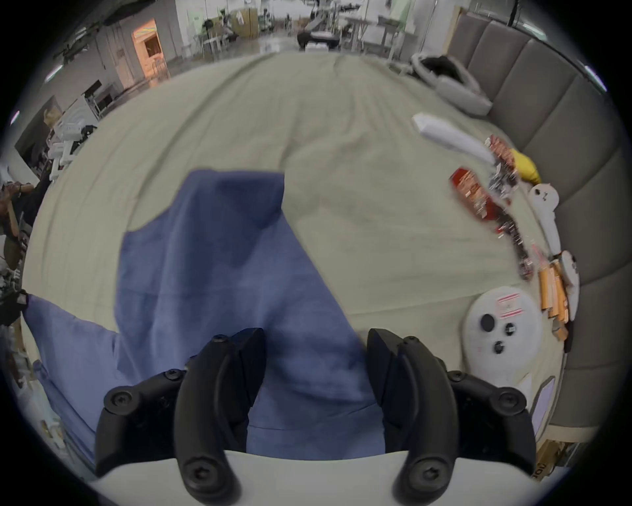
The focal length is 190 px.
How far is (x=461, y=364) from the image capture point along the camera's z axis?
0.100 metres

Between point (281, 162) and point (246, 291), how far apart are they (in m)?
0.112

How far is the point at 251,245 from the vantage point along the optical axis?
13.4 cm

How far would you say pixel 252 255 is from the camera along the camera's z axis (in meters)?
0.133

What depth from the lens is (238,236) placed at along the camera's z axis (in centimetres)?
13.3

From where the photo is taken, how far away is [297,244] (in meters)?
0.126

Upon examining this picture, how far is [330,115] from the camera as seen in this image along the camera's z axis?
184 mm

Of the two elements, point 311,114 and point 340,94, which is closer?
point 311,114

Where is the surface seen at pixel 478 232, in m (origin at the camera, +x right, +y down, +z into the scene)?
(0.161, -0.021, 0.140)

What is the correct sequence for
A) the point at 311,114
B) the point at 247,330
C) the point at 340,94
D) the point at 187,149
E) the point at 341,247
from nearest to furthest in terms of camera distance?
the point at 247,330 < the point at 341,247 < the point at 187,149 < the point at 311,114 < the point at 340,94

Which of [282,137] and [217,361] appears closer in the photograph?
[217,361]

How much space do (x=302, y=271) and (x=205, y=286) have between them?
74mm

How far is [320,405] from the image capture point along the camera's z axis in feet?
0.310

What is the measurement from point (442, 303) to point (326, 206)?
114 millimetres

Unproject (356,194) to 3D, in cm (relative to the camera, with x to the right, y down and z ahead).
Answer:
(3.2, -4.7, 14.3)

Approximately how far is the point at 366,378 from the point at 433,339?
0.054 m

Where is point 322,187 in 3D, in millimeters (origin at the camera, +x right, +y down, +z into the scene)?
(5, -53, 143)

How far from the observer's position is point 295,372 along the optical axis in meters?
0.105

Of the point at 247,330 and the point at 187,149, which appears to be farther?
the point at 187,149

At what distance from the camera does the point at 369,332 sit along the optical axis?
10.6 cm

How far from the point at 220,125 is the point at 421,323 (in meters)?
0.284

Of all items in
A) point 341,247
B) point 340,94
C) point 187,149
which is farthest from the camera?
point 340,94

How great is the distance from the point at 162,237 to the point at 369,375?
188 millimetres
